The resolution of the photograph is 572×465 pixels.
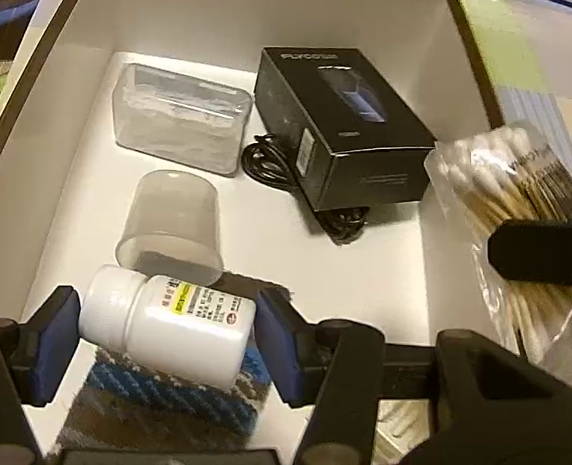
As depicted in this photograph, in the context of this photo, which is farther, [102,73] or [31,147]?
[102,73]

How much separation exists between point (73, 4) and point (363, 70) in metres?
0.199

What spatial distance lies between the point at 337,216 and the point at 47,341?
0.838 feet

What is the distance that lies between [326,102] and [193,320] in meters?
0.222

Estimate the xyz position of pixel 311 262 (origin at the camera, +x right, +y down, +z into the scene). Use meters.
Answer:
(0.016, 0.018, 0.344)

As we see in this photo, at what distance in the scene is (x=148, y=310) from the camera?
0.465ft

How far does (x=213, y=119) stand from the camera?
329 mm

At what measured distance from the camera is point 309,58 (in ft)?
1.224

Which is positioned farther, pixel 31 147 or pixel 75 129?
pixel 75 129

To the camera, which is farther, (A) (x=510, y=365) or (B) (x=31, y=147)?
(B) (x=31, y=147)

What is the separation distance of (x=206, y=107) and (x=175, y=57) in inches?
4.20

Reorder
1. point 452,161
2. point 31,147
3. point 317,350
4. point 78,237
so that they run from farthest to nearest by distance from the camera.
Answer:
point 78,237
point 31,147
point 452,161
point 317,350

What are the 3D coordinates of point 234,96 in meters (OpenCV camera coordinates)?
(-0.030, -0.082, 0.328)

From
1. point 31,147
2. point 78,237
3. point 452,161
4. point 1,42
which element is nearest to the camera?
point 452,161

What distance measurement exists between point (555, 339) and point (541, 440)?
103mm

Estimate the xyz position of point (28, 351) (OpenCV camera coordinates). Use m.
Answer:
(-0.049, 0.025, 0.100)

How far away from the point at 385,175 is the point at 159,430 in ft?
0.614

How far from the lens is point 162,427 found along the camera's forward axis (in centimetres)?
24.7

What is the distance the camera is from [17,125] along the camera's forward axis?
22.4 cm

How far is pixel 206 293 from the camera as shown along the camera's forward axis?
5.88 inches

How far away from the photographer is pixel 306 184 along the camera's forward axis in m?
0.331

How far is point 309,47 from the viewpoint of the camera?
1.306 ft

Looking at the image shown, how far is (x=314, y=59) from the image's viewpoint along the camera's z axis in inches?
14.63
